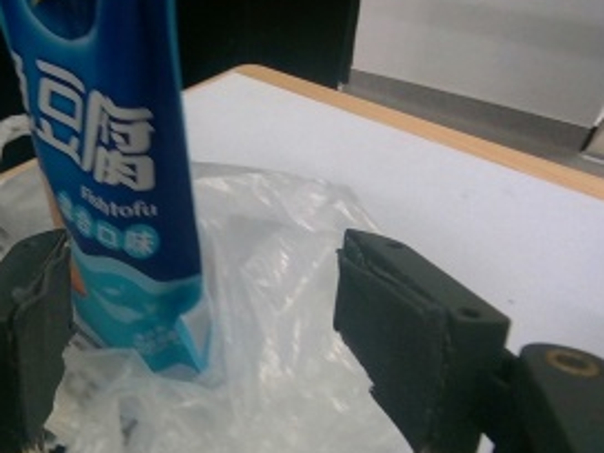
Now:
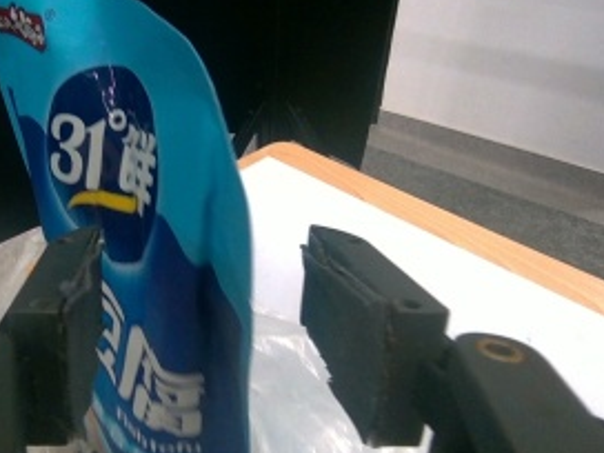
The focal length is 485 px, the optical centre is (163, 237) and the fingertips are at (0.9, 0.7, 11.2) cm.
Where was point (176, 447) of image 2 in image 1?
[134, 210]
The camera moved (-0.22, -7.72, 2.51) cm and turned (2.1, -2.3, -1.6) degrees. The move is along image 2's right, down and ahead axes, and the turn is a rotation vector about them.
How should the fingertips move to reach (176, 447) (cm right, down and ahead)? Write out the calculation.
Same point in image 1: (134, 210)
Lens distortion: small
Without the rotation = (134, 210) rotated by (-2.1, 2.3, 1.6) degrees = (154, 227)
Parallax in y = 227 - 447 = -220 px
Pixels from centre = 227 - 237 = -10 px
Depth = (focal length * move down - pixels from centre * move ahead) / parallax = (485 * (-7.72) - (-10) * 2.51) / (-220) = (-3744.2 - (-25.1)) / (-220) = -3719.1 / (-220) = 16.9 cm
Right of the camera = (x - centre x) * depth / focal length = (176 - 163) * 16.9 / 485 = 0.5 cm
Down from the camera = (y - centre y) * depth / focal length = (447 - 237) * 16.9 / 485 = 7.3 cm
Offset = (right, down, depth) - fingertips = (0.5, 7.3, 16.9) - (0.9, 0.7, 11.2) = (-0.4, 6.6, 5.7) cm
Is that point where the fingertips would close? no
